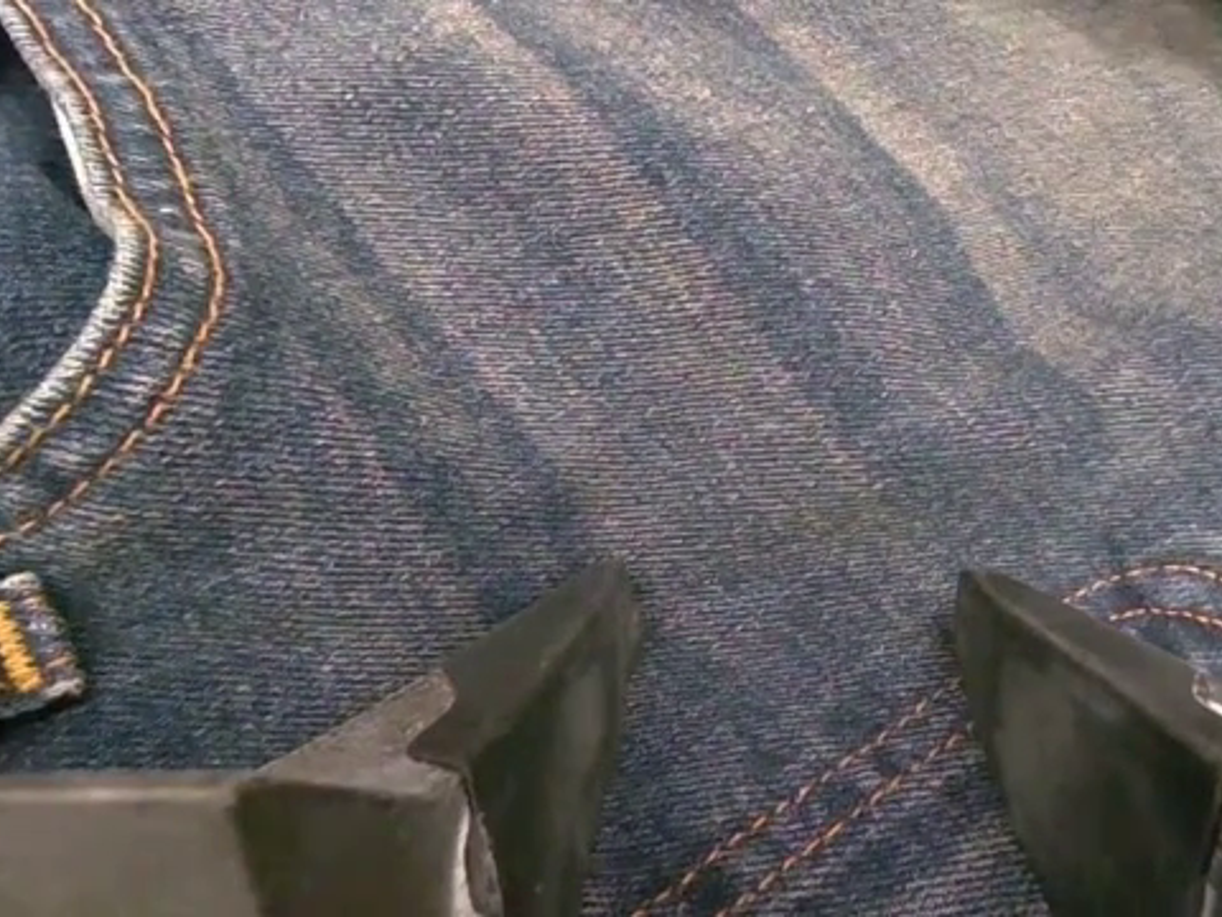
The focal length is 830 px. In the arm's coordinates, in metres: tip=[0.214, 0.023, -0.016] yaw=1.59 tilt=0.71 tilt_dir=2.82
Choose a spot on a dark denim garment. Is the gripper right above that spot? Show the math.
Dark denim garment: pixel (818, 304)
Going straight down, the gripper lands at: (780, 612)
Gap right in the image ~ 0.006 m
Gap up in the image ~ 0.044 m
Image right, in the arm's axes = (cos(yaw), sin(yaw)) = (cos(1.59), sin(1.59)) = (-0.019, 1.000)
Image up, in the arm's axes = (-sin(yaw), cos(yaw)) = (-1.000, -0.019)
Move = gap right * image right + gap up * image up = 0.006 * (-0.019, 1.000) + 0.044 * (-1.000, -0.019) = (-0.044, 0.005) m
Target = tip + move = (0.214, 0.023) + (-0.044, 0.005) = (0.170, 0.028) m
Distance to move = sqrt((-0.044)**2 + 0.005**2) = 0.044 m
Lined up (within 0.02 m)? 0.044 >= 0.02, so no
